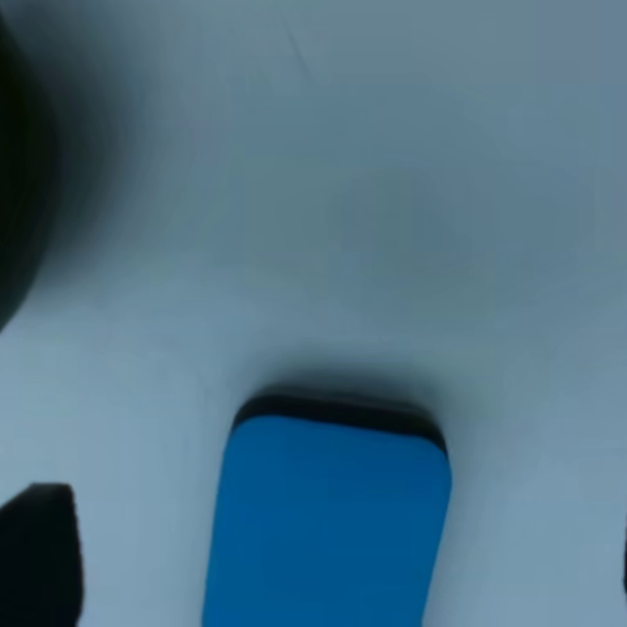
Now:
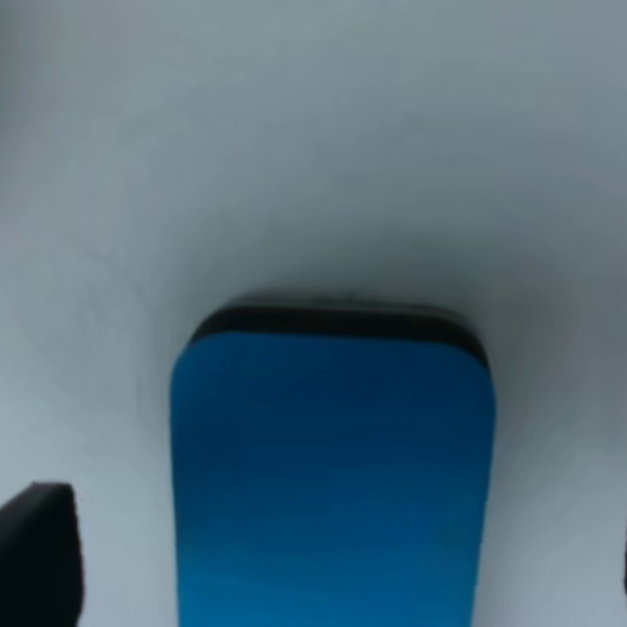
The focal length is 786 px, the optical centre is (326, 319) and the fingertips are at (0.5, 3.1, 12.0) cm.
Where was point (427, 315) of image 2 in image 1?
[408, 412]
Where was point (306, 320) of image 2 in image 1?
[321, 409]
